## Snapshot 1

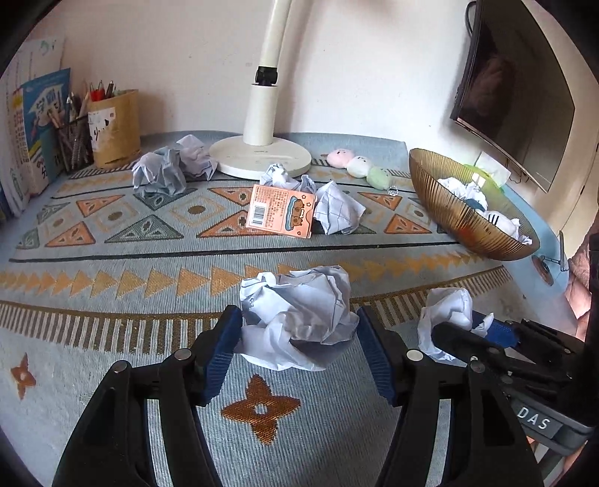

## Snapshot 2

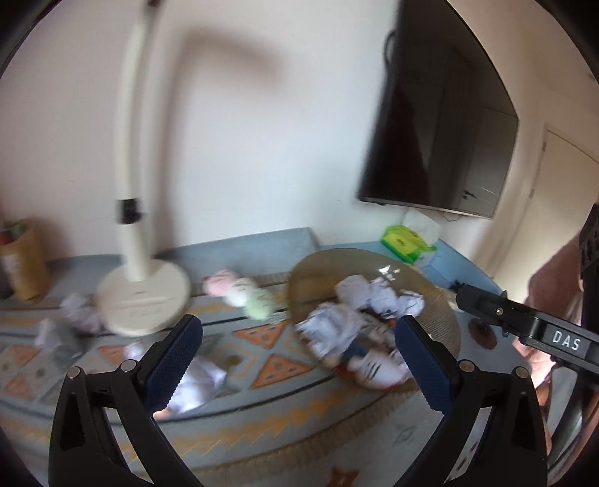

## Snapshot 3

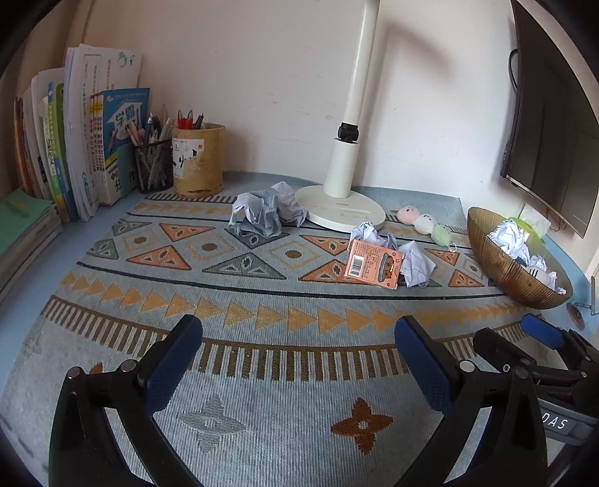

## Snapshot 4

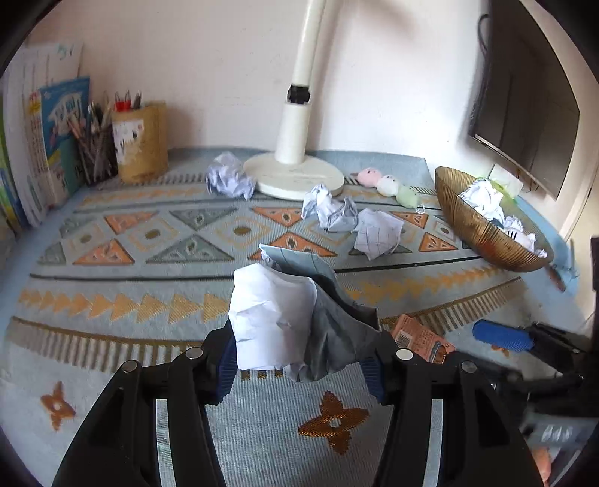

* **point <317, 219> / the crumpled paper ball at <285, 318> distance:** 19.6 cm
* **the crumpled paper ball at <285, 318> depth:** 8.3 cm
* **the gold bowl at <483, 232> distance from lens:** 21.6 cm
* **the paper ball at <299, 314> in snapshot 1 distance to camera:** 9.8 cm
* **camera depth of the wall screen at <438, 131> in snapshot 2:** 37.0 cm
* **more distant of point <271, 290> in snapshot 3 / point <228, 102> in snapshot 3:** point <228, 102> in snapshot 3
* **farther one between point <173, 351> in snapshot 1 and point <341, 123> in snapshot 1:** point <341, 123> in snapshot 1
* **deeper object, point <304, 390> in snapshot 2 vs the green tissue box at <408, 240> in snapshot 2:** the green tissue box at <408, 240> in snapshot 2
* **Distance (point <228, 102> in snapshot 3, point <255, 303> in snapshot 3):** 37.1 cm
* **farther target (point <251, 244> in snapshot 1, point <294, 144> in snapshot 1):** point <294, 144> in snapshot 1
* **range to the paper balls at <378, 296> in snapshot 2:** 33.2 cm
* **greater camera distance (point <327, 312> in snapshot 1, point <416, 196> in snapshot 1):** point <416, 196> in snapshot 1
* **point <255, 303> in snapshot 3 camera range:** 19.7 cm
